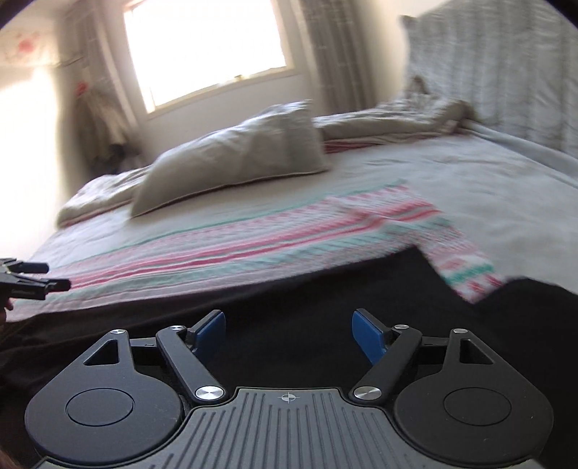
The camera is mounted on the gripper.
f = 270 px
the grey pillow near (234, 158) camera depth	70.1 centimetres.
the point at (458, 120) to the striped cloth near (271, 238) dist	86.5 centimetres.
